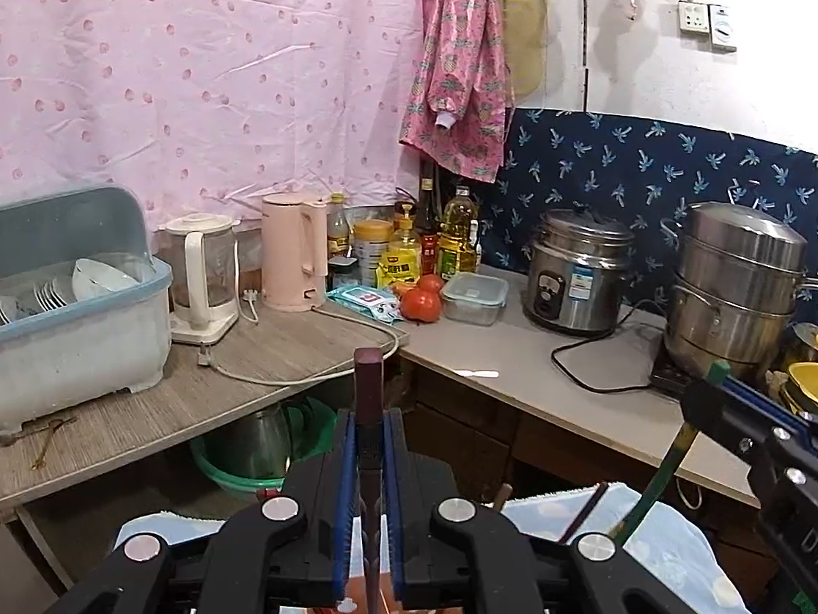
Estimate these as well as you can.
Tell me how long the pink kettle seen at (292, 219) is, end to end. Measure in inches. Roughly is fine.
Roughly 10 in.
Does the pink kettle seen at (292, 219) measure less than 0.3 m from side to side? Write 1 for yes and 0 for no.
1
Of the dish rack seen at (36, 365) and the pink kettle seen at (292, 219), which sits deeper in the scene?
It's the pink kettle.
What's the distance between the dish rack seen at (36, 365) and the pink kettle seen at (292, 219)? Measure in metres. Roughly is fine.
Around 0.57 m, point to point.
